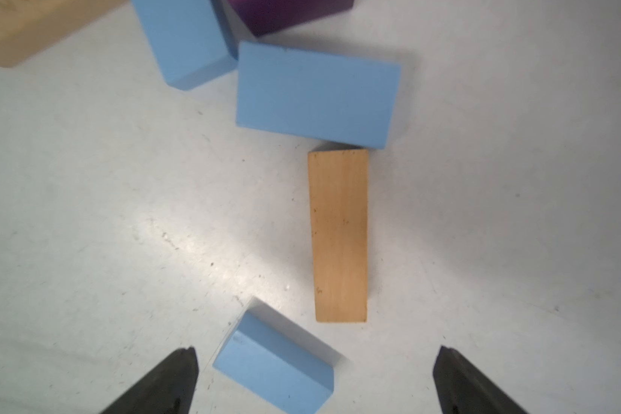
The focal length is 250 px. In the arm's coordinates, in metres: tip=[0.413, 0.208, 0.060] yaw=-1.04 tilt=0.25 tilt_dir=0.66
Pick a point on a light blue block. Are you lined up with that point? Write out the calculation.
Light blue block: at (308, 93)
Spot straight below the gripper: (321, 323)
Offset right in the image ≈ -0.005 m
Offset up in the image ≈ 0.092 m
Image right, in the arm's axes = (cos(yaw), sin(yaw)) = (cos(-1.04), sin(-1.04)) = (0.506, -0.862)
Image up, in the arm's axes = (-sin(yaw), cos(yaw)) = (0.862, 0.506)
Move = offset right * image right + offset up * image up = -0.005 * (0.506, -0.862) + 0.092 * (0.862, 0.506) = (0.077, 0.051) m
New position = tip + move = (0.413, 0.208) + (0.077, 0.051) = (0.490, 0.259) m
Length of the move = sqrt(0.077^2 + 0.051^2) = 0.092 m
Lined up (within 0.02 m)? 0.092 >= 0.02, so no
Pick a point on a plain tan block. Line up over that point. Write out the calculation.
Plain tan block: at (338, 168)
Spot straight below the gripper: (321, 323)
Offset right in the image ≈ 0.007 m
Offset up in the image ≈ 0.067 m
Image right, in the arm's axes = (cos(yaw), sin(yaw)) = (cos(-1.04), sin(-1.04)) = (0.506, -0.862)
Image up, in the arm's axes = (-sin(yaw), cos(yaw)) = (0.862, 0.506)
Move = offset right * image right + offset up * image up = 0.007 * (0.506, -0.862) + 0.067 * (0.862, 0.506) = (0.061, 0.028) m
New position = tip + move = (0.413, 0.208) + (0.061, 0.028) = (0.474, 0.236) m
Length of the move = sqrt(0.061^2 + 0.028^2) = 0.067 m
Lined up before the move (within 0.02 m)? 0.067 >= 0.02, so no
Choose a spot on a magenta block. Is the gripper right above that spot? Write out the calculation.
Magenta block: at (268, 14)
Spot straight below the gripper: (321, 323)
Offset right in the image ≈ -0.019 m
Offset up in the image ≈ 0.117 m
Image right, in the arm's axes = (cos(yaw), sin(yaw)) = (cos(-1.04), sin(-1.04)) = (0.506, -0.862)
Image up, in the arm's axes = (-sin(yaw), cos(yaw)) = (0.862, 0.506)
Move = offset right * image right + offset up * image up = -0.019 * (0.506, -0.862) + 0.117 * (0.862, 0.506) = (0.091, 0.076) m
New position = tip + move = (0.413, 0.208) + (0.091, 0.076) = (0.504, 0.284) m
Length of the move = sqrt(0.091^2 + 0.076^2) = 0.119 m
Lined up (within 0.02 m)? 0.119 >= 0.02, so no
